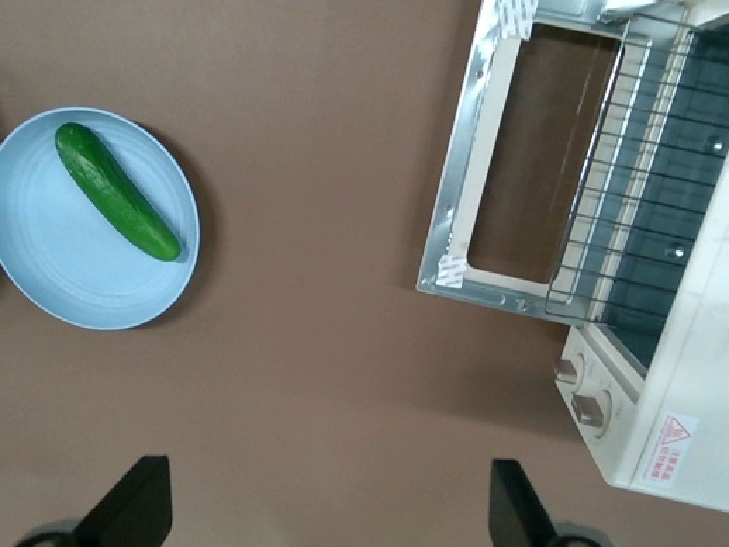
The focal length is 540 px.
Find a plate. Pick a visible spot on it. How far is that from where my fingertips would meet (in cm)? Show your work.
Where the fingertips would meet: pixel (341, 459), depth ≈ 15.5 cm
Plate: pixel (64, 255), depth ≈ 57.3 cm
Ahead = object depth − fingertip depth = 57.3 − 15.5 = 41.8 cm
Right of the fingertips ≈ -32.1 cm
Down from the fingertips ≈ -7.3 cm
Total distance = √(ahead² + right² + down²) = √(41.8² + (-32.1)² + (-7.3)²) = 53.2 cm
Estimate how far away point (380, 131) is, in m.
0.529
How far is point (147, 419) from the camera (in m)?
0.624
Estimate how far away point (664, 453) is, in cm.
36.5
